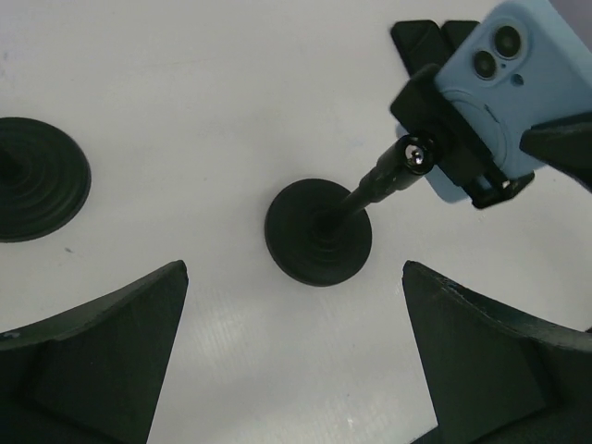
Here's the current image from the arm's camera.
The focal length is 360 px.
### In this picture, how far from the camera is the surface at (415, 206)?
about 16.5 in

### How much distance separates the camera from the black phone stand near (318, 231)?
about 14.1 in

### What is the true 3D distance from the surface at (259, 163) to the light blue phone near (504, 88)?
about 10.0 in

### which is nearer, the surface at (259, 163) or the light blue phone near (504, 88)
the light blue phone near (504, 88)

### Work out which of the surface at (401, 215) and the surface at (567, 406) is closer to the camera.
the surface at (567, 406)

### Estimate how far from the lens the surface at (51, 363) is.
about 2.7 in

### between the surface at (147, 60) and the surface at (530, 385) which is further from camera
the surface at (147, 60)

